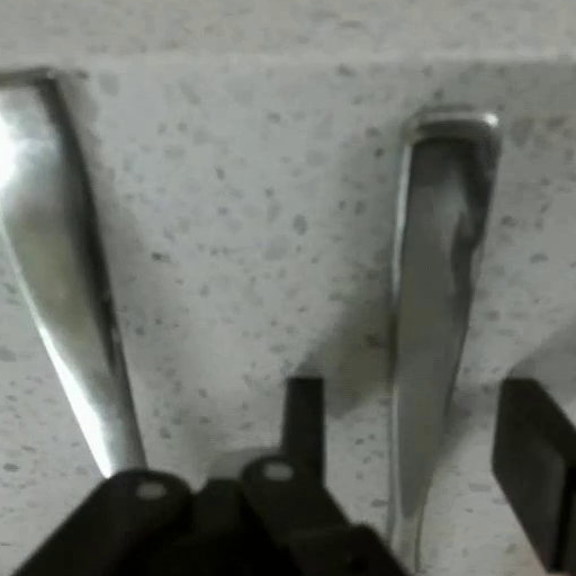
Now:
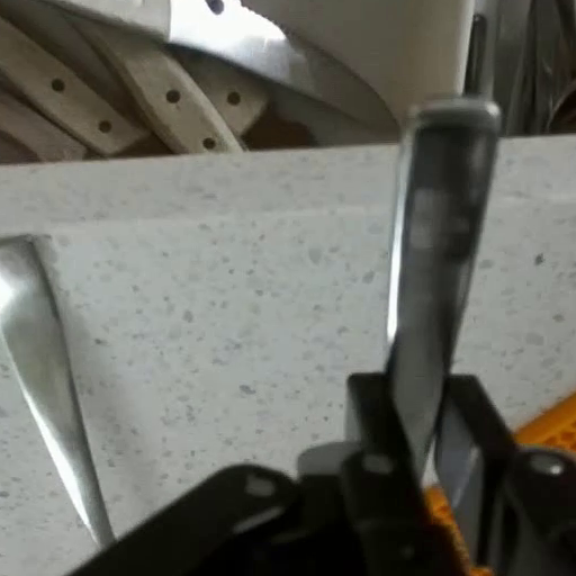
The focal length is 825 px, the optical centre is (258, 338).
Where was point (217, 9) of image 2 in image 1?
out of view
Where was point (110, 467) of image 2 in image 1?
[164, 439]
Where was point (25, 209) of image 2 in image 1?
[47, 31]
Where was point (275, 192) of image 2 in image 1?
[460, 22]
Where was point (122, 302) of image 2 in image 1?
[197, 194]
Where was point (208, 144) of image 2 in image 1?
hidden
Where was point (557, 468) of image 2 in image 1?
on the gripper
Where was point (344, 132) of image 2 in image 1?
out of view
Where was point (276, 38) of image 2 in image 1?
out of view
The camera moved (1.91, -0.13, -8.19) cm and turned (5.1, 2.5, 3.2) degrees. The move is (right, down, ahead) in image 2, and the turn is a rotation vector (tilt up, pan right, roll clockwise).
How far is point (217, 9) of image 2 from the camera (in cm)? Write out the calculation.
Same point in image 1: out of view, so can't triangulate
Depth by eye ≈ 31.0 cm
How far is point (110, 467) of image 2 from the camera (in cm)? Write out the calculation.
Same point in image 1: (164, 439)
Lens distortion: small
Corrected for the turn = (164, 439) rotated by (-5.1, -2.5, -3.2) degrees = (134, 522)
Shift in y = 522 − 467 = 55 px
Pixels from centre = 522 − 338 = 184 px
Depth = (focal length × move down − pixels from centre × move ahead) / shift = (825 × (-0.13) − 184 × (-8.19)) / 55 = (-107.25 − (-1506.96)) / 55 = 1399.71 / 55 = 25.4 cm
